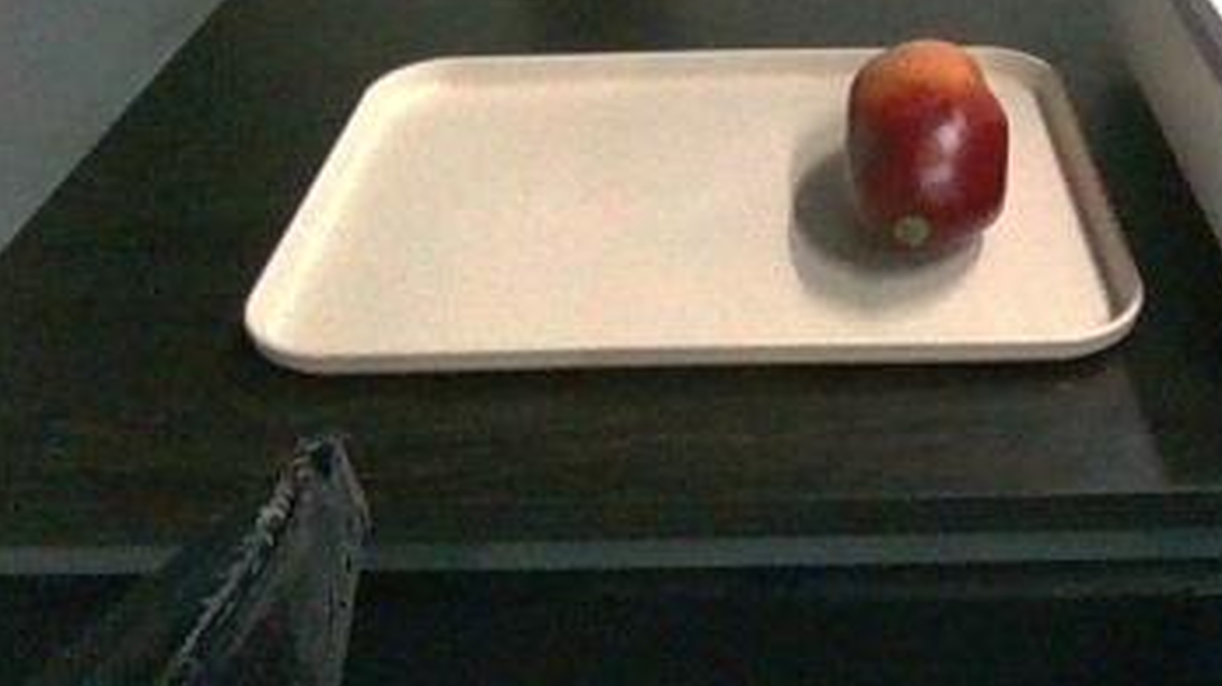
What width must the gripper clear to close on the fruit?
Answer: Approximately 2.3 inches
